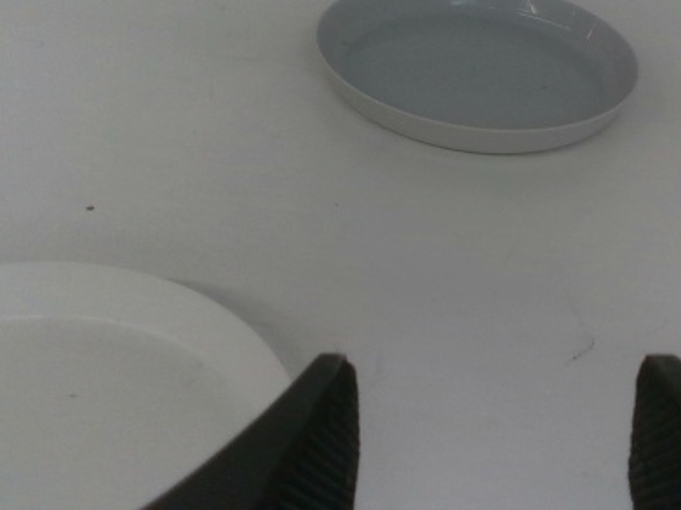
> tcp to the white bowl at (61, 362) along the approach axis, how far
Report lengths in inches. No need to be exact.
5 inches.
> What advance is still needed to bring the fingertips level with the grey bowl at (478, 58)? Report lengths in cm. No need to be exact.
39 centimetres.
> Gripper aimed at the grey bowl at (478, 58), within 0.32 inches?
No.
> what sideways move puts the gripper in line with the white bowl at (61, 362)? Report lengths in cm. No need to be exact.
Left by 14 centimetres.
